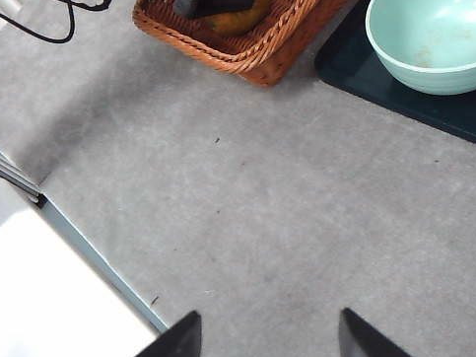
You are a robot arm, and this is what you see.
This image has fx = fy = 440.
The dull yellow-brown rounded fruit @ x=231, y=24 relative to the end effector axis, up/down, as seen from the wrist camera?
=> The up/down move of the end effector in its own frame that lines it up with the dull yellow-brown rounded fruit @ x=231, y=24 is 0.091 metres up.
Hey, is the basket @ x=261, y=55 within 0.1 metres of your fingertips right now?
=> Nope
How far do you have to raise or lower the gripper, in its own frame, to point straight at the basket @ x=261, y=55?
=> The up/down move of the end effector in its own frame that lines it up with the basket @ x=261, y=55 is 0.064 metres up.
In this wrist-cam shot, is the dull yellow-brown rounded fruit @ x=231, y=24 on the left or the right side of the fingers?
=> The dull yellow-brown rounded fruit @ x=231, y=24 is positioned to the gripper's left.
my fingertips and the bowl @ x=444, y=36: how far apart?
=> The separation between the fingertips and the bowl @ x=444, y=36 measures 0.336 metres.
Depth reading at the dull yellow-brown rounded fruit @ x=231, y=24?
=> From where the picture was taken, the dull yellow-brown rounded fruit @ x=231, y=24 is about 0.429 metres away.
